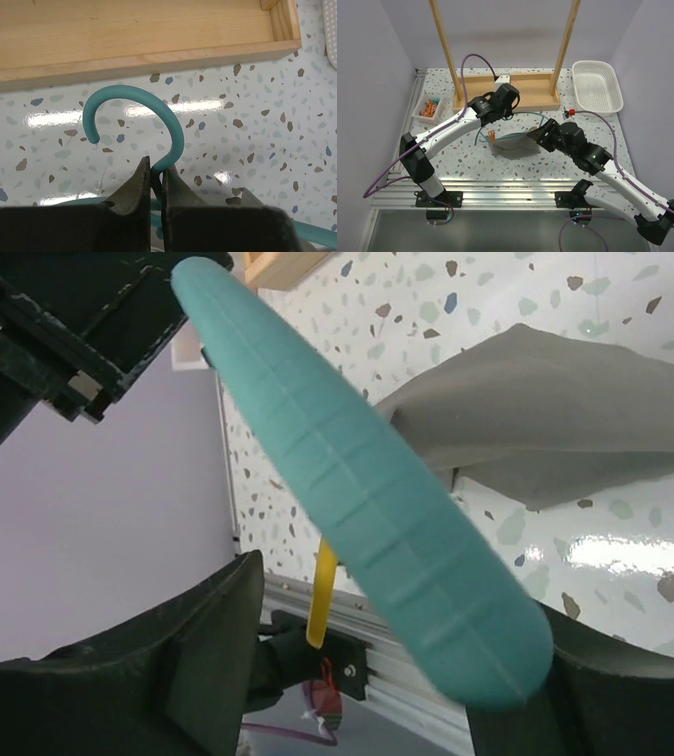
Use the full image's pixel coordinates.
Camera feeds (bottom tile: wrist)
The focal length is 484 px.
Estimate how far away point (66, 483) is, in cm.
68.7
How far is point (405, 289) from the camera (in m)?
0.418
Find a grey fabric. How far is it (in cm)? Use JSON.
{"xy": [569, 426], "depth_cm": 30.9}
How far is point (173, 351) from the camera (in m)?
0.662
